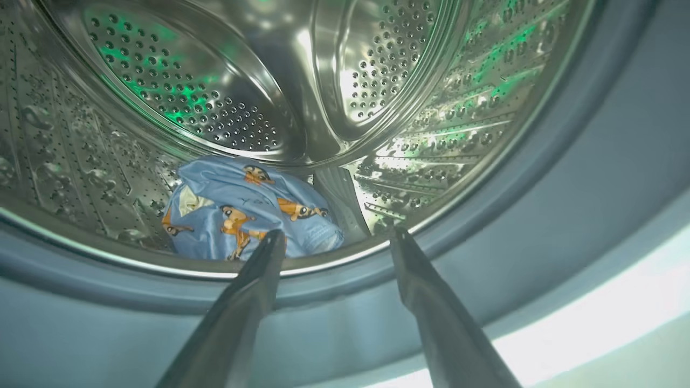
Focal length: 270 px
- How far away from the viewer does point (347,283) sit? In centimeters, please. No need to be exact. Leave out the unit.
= 18
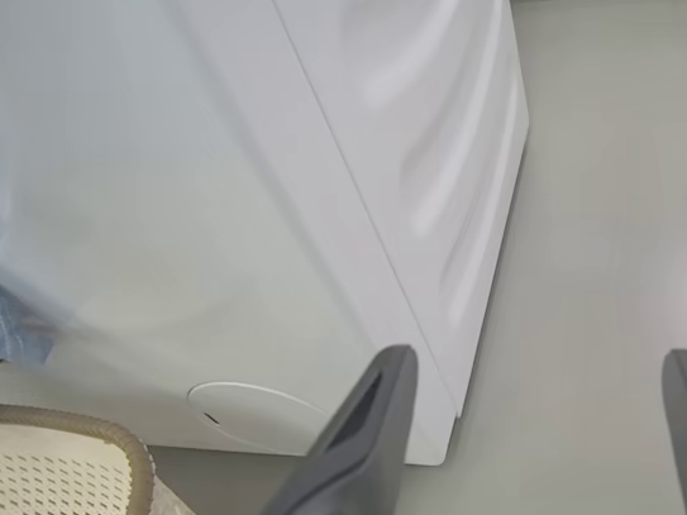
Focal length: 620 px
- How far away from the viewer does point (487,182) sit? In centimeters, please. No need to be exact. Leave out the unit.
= 52
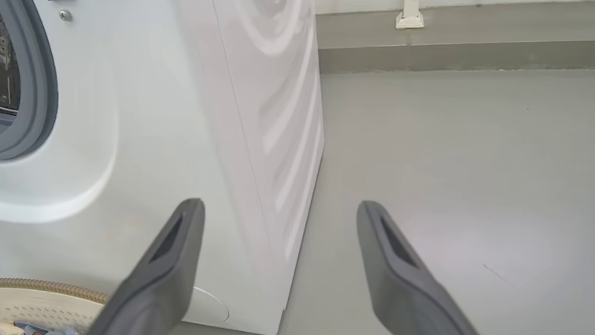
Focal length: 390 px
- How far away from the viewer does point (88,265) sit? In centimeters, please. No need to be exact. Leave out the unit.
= 46
